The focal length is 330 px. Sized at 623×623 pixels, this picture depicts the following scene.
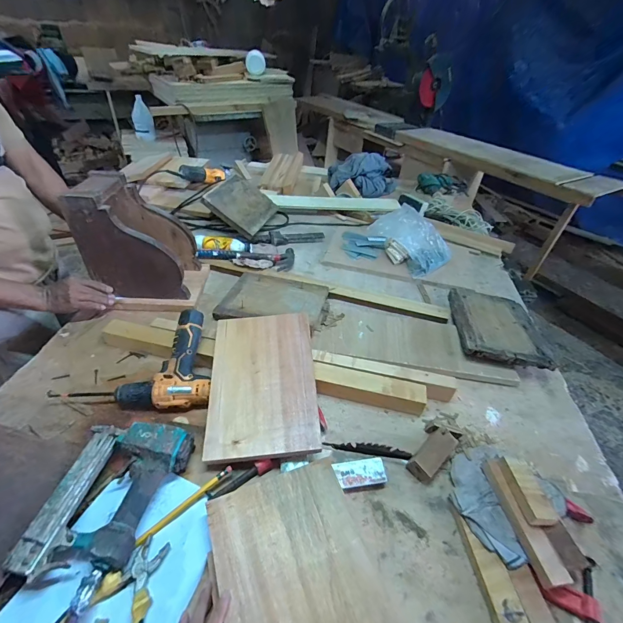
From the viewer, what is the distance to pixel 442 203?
4.445ft

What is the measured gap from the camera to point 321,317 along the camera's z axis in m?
0.86

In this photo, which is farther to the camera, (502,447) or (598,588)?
(502,447)

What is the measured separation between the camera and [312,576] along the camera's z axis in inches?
17.28

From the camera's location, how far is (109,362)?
0.73 metres

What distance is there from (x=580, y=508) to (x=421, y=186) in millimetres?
1384

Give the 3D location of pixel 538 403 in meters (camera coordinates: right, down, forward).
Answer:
(0.503, 0.204, 0.727)

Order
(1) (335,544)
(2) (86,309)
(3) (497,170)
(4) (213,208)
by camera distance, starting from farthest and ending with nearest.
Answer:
(3) (497,170) > (4) (213,208) > (2) (86,309) > (1) (335,544)

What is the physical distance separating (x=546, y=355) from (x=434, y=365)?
0.27 m

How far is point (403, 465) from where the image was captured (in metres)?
0.61

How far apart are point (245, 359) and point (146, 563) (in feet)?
1.14

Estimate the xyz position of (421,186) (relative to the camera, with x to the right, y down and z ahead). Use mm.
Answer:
(524, -595, 1560)

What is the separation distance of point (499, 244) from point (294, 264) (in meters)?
0.74

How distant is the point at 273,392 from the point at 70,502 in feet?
1.12

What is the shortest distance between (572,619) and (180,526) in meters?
0.57

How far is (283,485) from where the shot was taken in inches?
20.64

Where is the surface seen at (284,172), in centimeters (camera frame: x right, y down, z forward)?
(-13.3, -69.8, 164.4)

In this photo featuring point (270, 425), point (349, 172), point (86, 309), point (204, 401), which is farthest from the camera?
point (349, 172)

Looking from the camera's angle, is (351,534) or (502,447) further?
(502,447)

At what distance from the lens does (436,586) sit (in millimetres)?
476

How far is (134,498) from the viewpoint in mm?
487

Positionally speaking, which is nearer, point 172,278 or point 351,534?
point 351,534

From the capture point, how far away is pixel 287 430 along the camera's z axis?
1.911 ft
